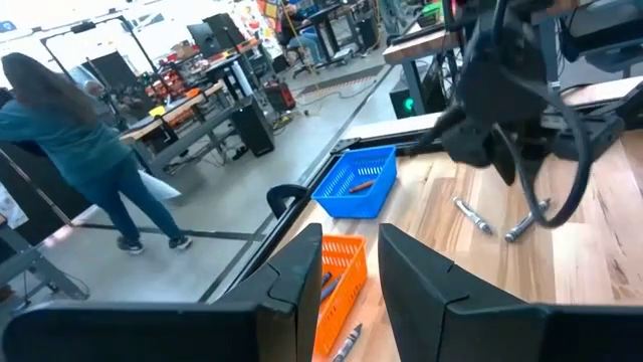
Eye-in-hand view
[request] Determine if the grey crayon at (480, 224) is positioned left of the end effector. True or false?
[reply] false
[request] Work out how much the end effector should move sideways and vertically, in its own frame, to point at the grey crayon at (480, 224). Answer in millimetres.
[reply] right 197 millimetres / down 142 millimetres
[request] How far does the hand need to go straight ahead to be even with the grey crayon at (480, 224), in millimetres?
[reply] 290 millimetres
